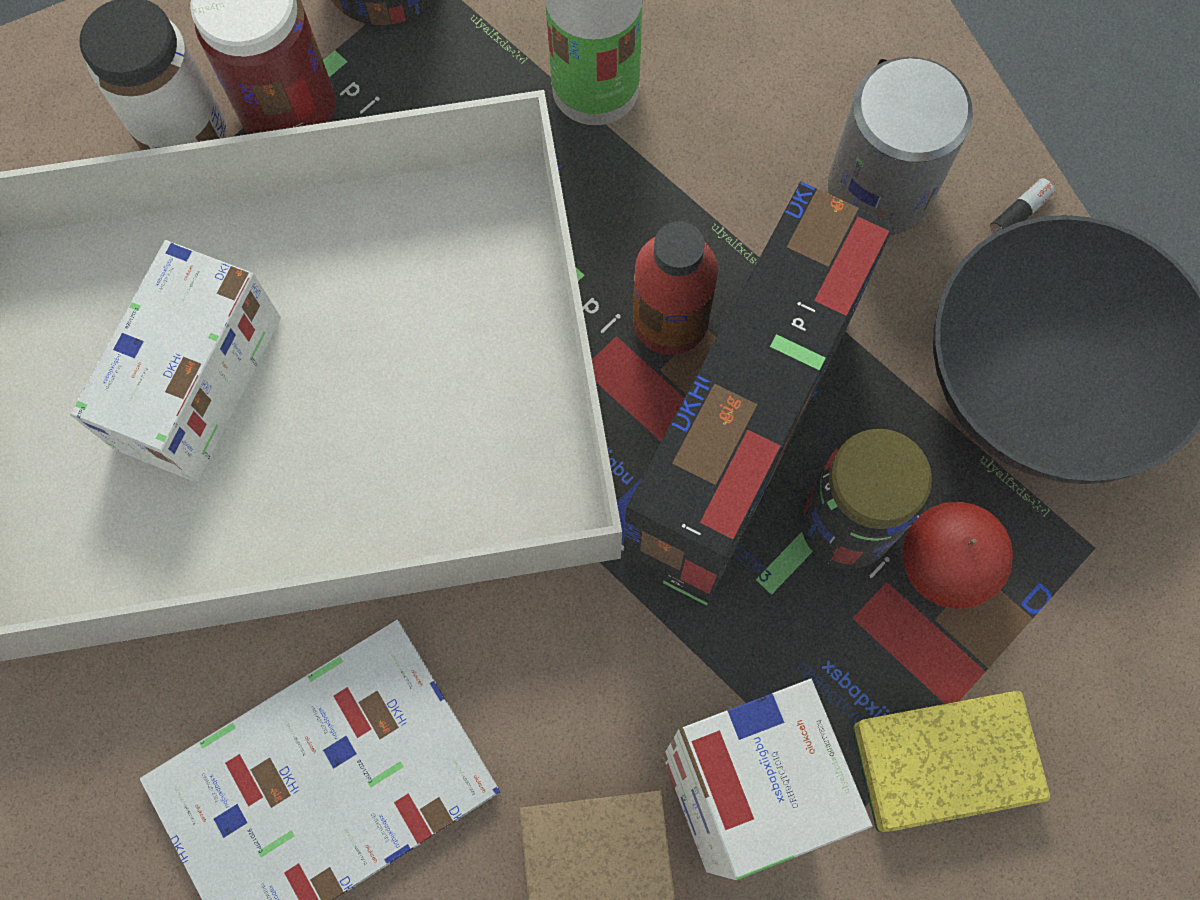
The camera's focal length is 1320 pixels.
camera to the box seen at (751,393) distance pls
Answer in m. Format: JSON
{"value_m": 0.723}
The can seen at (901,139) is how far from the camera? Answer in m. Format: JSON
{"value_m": 0.812}
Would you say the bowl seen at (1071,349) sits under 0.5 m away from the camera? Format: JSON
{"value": false}
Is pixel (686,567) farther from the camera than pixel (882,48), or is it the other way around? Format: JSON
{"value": "pixel (882,48)"}
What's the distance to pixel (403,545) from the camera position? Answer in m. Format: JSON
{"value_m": 0.851}
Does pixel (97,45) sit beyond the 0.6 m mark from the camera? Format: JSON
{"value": true}
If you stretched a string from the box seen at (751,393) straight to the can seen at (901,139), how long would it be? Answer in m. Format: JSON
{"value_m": 0.210}
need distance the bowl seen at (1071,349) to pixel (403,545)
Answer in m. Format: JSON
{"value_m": 0.462}
